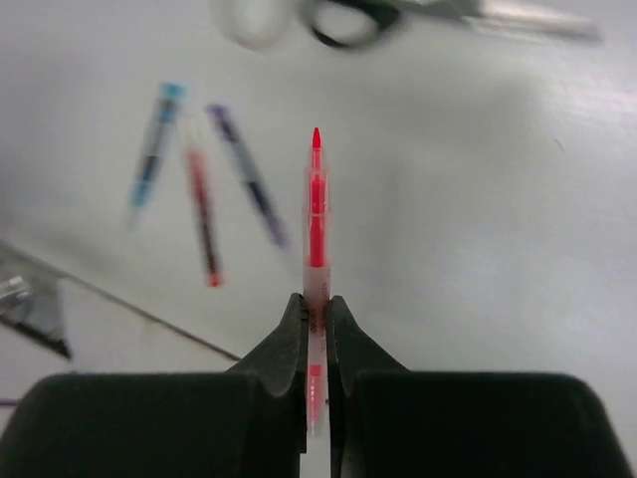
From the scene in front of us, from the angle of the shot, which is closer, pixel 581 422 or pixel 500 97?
pixel 581 422

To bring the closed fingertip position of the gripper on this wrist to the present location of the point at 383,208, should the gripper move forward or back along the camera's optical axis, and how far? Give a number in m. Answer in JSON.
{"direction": "forward", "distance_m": 0.109}

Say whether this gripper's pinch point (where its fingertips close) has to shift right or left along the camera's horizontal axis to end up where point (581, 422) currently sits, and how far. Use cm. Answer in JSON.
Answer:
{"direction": "right", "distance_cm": 2.3}

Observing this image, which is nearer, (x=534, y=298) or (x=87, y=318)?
(x=534, y=298)

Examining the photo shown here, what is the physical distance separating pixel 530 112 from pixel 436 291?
120mm

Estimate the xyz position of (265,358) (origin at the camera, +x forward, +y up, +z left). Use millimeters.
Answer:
(86, -25, 13)

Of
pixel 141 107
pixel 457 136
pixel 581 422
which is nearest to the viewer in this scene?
pixel 581 422

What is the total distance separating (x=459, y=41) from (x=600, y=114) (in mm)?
81

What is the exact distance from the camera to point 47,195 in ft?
1.308

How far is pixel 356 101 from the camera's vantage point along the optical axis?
244mm

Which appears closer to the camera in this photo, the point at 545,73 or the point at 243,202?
the point at 545,73

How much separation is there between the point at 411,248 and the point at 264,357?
0.187 metres

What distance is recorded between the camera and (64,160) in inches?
14.59

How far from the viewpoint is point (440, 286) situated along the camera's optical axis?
0.258 meters

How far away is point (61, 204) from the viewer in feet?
1.291

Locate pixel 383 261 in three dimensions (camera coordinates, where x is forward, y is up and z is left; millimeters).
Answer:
(269, -13, -41)

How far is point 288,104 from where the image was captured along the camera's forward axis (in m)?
0.262

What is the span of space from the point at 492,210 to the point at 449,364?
113 millimetres

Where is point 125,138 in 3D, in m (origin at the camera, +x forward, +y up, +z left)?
(0.330, 0.087, 0.168)

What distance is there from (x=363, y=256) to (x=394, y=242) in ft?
0.082

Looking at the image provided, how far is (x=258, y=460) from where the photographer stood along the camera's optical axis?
0.141ft

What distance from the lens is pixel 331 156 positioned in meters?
0.261

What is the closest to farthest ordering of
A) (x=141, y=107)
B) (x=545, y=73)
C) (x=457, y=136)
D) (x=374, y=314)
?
(x=545, y=73)
(x=457, y=136)
(x=374, y=314)
(x=141, y=107)

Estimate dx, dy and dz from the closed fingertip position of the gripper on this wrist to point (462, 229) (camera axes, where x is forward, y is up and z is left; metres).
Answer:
(0.093, 0.031, -0.088)

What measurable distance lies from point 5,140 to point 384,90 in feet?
1.310

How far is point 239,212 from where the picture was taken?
30.5 cm

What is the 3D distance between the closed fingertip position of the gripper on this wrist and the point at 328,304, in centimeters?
2.0
